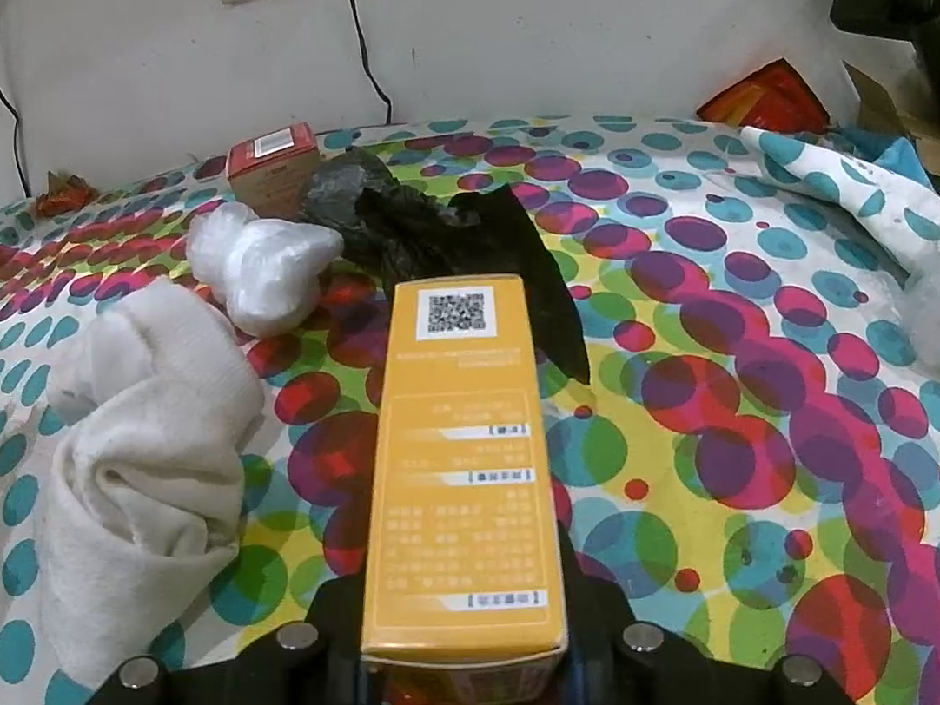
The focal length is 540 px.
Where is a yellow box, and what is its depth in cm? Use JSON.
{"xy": [465, 582], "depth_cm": 7.8}
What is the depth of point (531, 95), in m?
0.304
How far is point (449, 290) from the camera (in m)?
0.119
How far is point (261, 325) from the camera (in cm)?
17.6
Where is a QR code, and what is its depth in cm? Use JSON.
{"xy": [450, 312], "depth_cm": 11.5}
